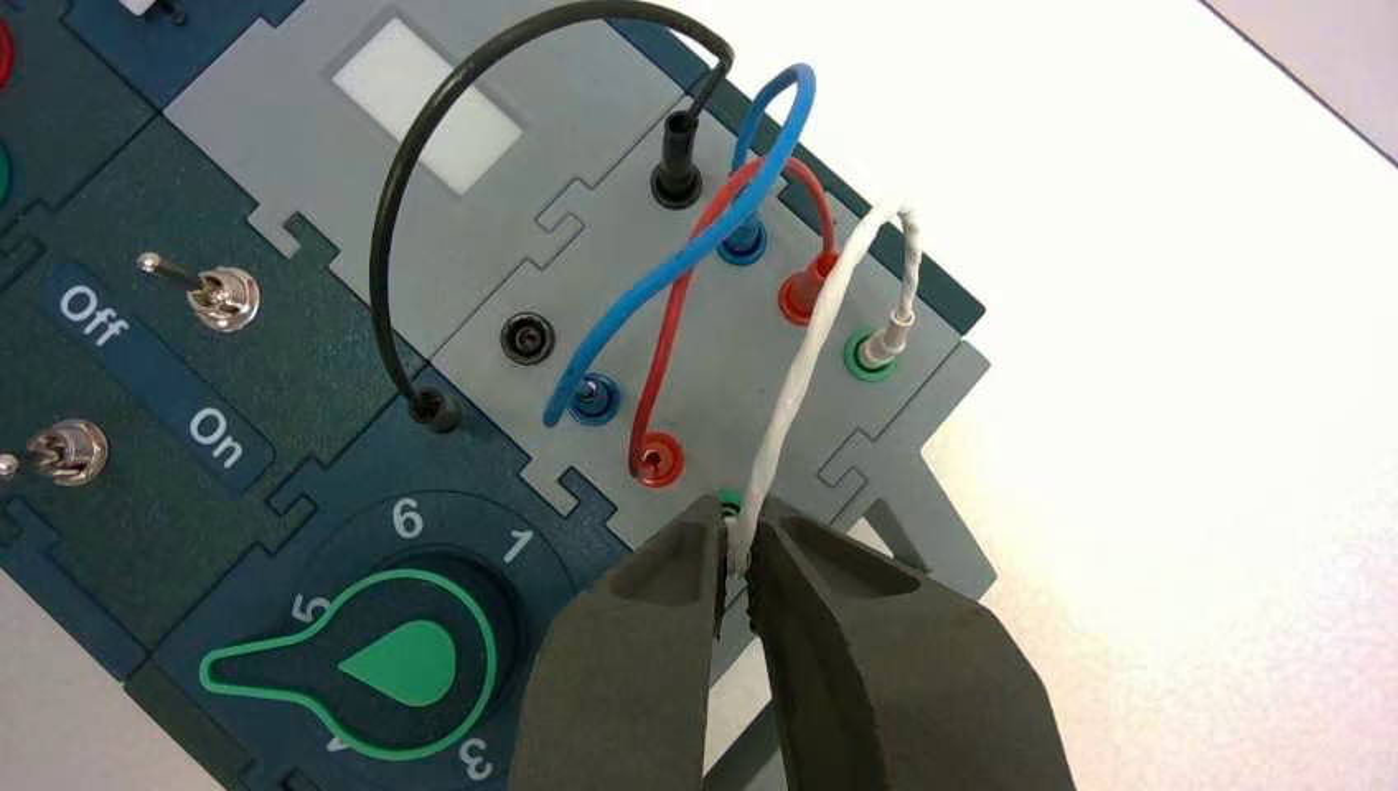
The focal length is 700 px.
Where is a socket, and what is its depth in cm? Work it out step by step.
Pixel: (530, 338)
Opposite edges: (500, 338), (554, 338)
Size in the image = 554 - 500 = 54 px
Physical size ≈ 1.4 cm
Distance from the camera = focal length · physical size / size in the image = 700 · 1.4 / 54 = 18.1 cm
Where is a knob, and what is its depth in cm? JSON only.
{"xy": [371, 664], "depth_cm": 15.3}
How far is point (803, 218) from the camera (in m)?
0.186
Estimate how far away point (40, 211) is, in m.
0.181
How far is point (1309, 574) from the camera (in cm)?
27.1
